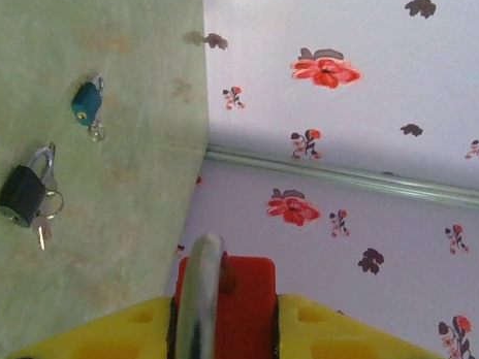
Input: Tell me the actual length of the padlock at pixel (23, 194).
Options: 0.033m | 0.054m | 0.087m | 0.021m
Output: 0.054m
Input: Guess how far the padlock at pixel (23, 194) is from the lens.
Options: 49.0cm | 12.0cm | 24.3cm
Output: 24.3cm
